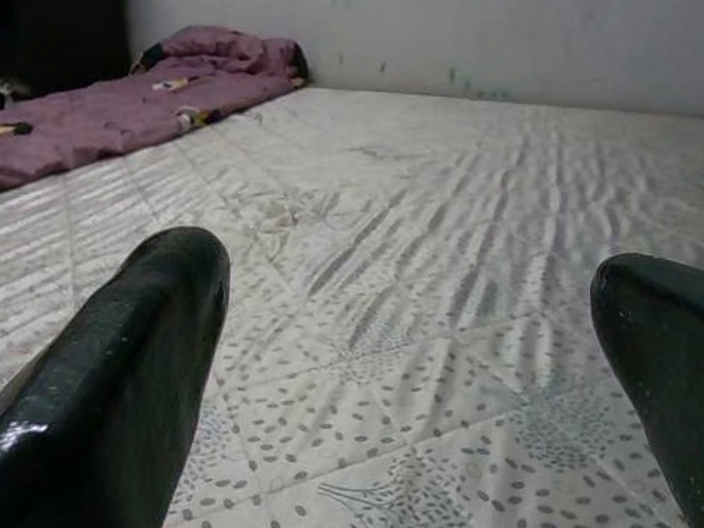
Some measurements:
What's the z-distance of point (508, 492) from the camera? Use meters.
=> About 0.348 meters.
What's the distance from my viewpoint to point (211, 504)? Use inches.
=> About 13.6 inches.
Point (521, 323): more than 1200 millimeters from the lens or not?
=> Nope.
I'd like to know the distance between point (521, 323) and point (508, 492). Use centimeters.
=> About 19.3 centimeters.
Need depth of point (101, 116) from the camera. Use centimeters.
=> About 114.4 centimeters.
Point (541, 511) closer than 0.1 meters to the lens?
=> Nope.
